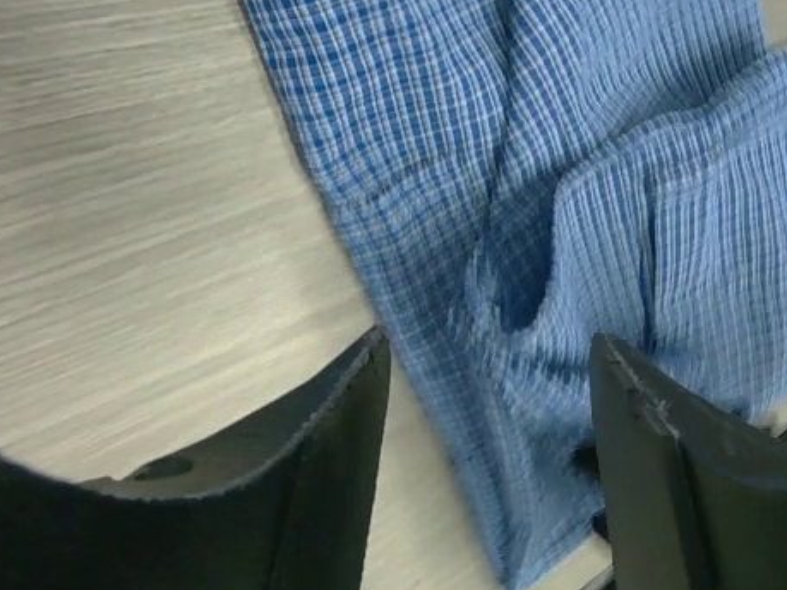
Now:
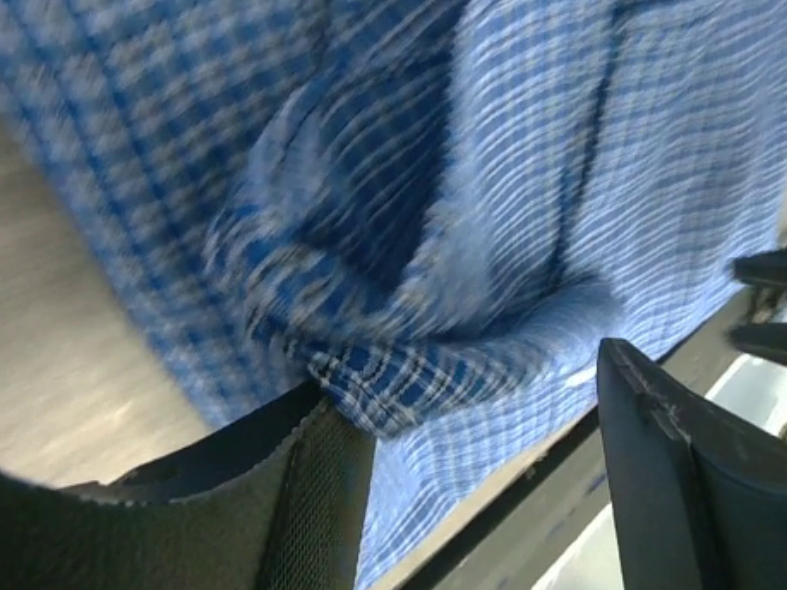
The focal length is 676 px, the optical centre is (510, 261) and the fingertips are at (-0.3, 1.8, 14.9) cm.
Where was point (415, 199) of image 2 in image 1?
[538, 295]
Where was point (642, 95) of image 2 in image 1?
[679, 230]
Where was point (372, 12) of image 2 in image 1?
[512, 204]
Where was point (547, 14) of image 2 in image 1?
[603, 193]
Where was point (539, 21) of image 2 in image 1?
[599, 197]
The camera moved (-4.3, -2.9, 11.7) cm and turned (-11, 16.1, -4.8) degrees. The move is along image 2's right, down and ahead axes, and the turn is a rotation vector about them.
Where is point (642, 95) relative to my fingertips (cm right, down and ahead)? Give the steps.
Same point in image 1: (679, 230)
Lens distortion: small
Corrected for the turn = (679, 230) rotated by (11, -16.1, 4.8) degrees = (495, 106)
Parallax in x = 495 − 642 = -147 px
Pixels from centre = 495 − 510 = -15 px
Depth = (focal length × move right − pixels from centre × move ahead) / parallax = (676 × (-4.3) − (-15) × 11.7) / (-147) = (-2906.8 − (-175.5)) / (-147) = -2731.3 / (-147) = 18.6 cm
Right of the camera = (x − centre x) × depth / focal length = (642 − 510) × 18.6 / 676 = 3.6 cm
Down from the camera = (y − centre y) × depth / focal length = (95 − 261) × 18.6 / 676 = -4.6 cm
From the fingertips = (right, down, depth) − fingertips = (3.6, -4.6, 18.6) − (-0.3, 1.8, 14.9) = (3.9, -6.4, 3.7) cm
Between the fingers? no
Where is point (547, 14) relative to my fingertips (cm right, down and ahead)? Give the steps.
Same point in image 1: (603, 193)
Lens distortion: small
Corrected for the turn = (603, 193) rotated by (11, -16.1, 4.8) degrees = (423, 57)
Parallax in x = 423 − 547 = -124 px
Pixels from centre = 423 − 510 = -87 px
Depth = (focal length × move right − pixels from centre × move ahead) / parallax = (676 × (-4.3) − (-87) × 11.7) / (-124) = (-2906.8 − (-1017.9)) / (-124) = -1888.9 / (-124) = 15.2 cm
Right of the camera = (x − centre x) × depth / focal length = (547 − 510) × 15.2 / 676 = 0.8 cm
Down from the camera = (y − centre y) × depth / focal length = (14 − 261) × 15.2 / 676 = -5.6 cm
From the fingertips = (right, down, depth) − fingertips = (0.8, -5.6, 15.2) − (-0.3, 1.8, 14.9) = (1.1, -7.4, 0.3) cm
Between the fingers? no
